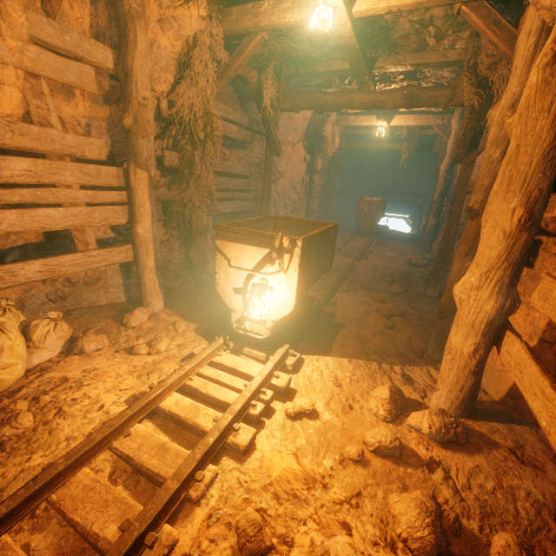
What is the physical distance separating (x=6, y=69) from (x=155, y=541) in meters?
3.89

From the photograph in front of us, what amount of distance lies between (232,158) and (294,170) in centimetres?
372

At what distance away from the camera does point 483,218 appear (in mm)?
2346

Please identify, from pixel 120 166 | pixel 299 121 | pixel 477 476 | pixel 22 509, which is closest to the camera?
pixel 22 509

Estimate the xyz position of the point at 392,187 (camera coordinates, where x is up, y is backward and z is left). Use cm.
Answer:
(651, -1994, -819)

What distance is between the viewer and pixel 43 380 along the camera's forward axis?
2.72 meters

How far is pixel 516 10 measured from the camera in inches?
150

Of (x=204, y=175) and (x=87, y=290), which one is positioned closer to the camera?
(x=87, y=290)

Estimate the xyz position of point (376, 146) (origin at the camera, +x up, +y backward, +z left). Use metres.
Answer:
(5.36, -11.33, -4.02)

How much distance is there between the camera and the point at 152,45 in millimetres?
3729

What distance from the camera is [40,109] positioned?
2.83 metres

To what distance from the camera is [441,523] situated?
1.83 metres

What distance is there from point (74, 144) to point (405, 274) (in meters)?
6.77

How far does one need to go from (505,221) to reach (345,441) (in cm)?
221

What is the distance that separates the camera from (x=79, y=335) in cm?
361

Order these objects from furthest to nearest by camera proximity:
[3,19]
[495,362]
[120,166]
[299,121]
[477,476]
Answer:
[299,121] > [120,166] > [495,362] > [3,19] > [477,476]

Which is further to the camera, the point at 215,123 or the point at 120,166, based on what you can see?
the point at 215,123

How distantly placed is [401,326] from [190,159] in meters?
4.35

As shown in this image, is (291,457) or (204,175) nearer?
(291,457)

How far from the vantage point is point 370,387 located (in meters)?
3.06

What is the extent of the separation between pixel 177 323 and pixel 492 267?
145 inches

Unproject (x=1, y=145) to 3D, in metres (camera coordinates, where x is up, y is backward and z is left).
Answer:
(1.22, -2.56, 2.55)

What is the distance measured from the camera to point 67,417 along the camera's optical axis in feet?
7.41
